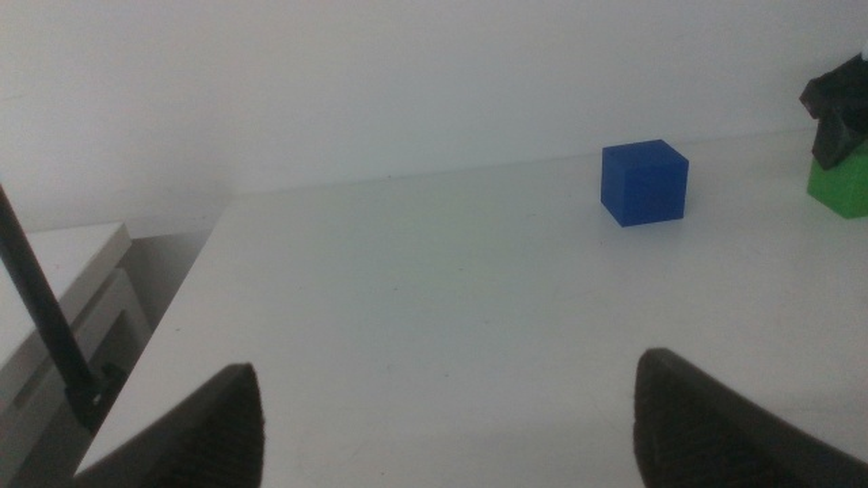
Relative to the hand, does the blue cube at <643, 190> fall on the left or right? right
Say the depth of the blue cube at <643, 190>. 49.0 cm
